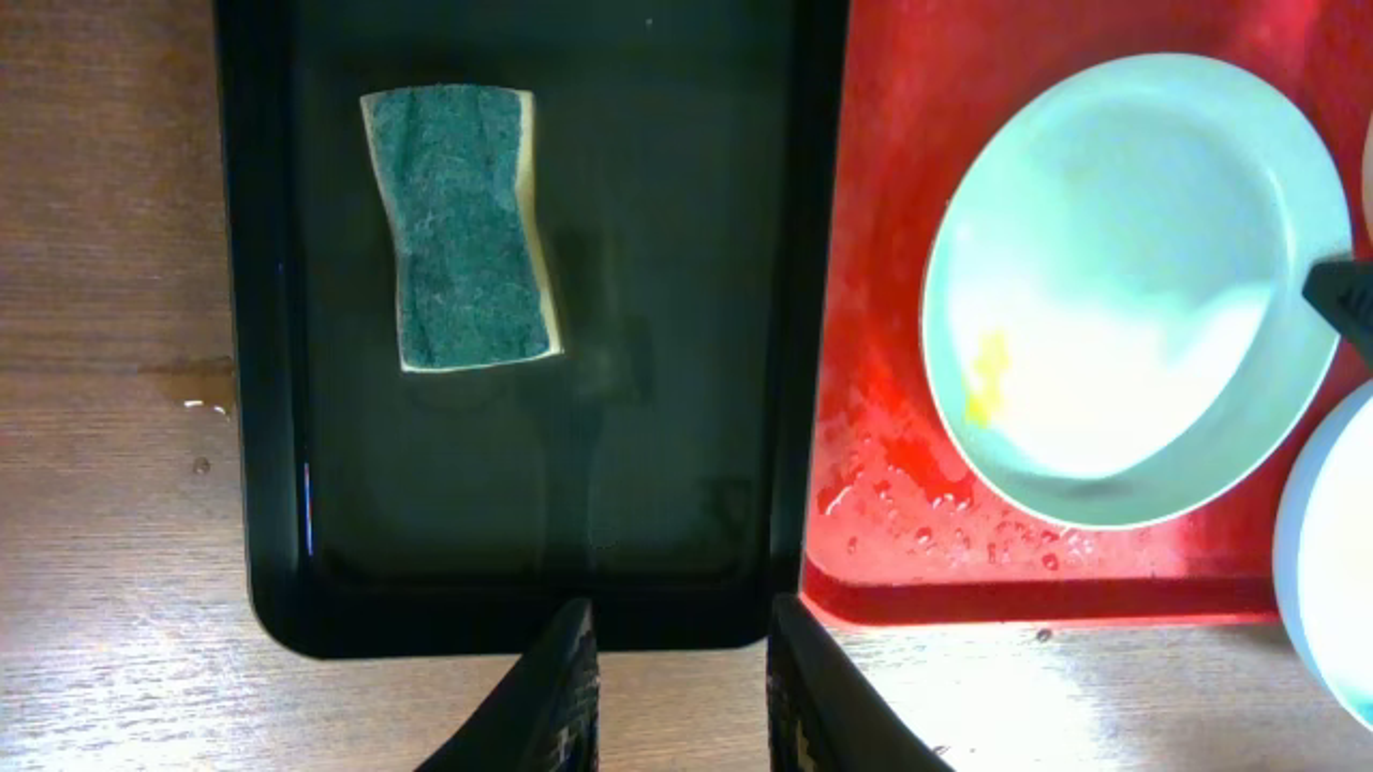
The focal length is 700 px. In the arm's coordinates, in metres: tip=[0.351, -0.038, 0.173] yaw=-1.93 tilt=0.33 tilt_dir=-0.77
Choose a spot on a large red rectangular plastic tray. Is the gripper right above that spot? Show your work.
Large red rectangular plastic tray: at (902, 505)
Spot straight below the gripper: (624, 403)
Offset right in the picture ≈ 0.117 m
Offset up in the picture ≈ -0.047 m
Picture right, in the arm's axes = (cos(yaw), sin(yaw)) = (cos(-1.93), sin(-1.93)) = (-0.352, -0.936)
Picture up, in the arm's axes = (-sin(yaw), cos(yaw)) = (0.936, -0.352)
Move = offset right × picture right + offset up × picture up = 0.117 × (-0.352, -0.936) + (-0.047) × (0.936, -0.352) = (-0.085, -0.093) m
Goal = tip + move = (0.351, -0.038) + (-0.085, -0.093) = (0.266, -0.131) m
Distance to move = √((-0.085)² + (-0.093)²) = 0.126 m
Lined up (within 0.02 m)? 0.126 ≥ 0.02, so no
